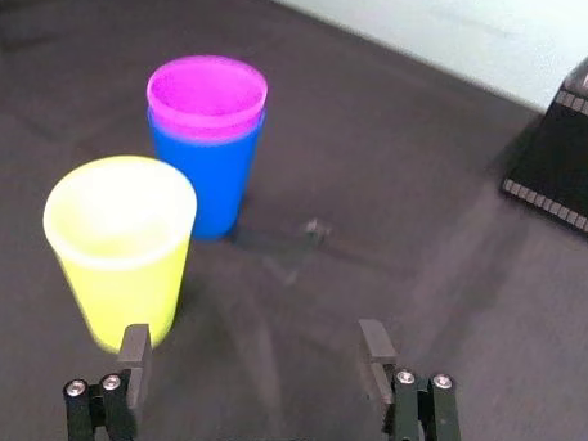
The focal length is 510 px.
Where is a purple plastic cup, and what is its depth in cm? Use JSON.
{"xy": [203, 97], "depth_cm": 30.8}
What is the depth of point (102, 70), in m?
0.46
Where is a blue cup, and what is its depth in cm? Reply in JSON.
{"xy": [214, 165], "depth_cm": 26.8}
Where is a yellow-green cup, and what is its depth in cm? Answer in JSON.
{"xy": [120, 214], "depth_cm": 25.3}
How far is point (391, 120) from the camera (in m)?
0.43
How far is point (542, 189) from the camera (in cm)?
34.0
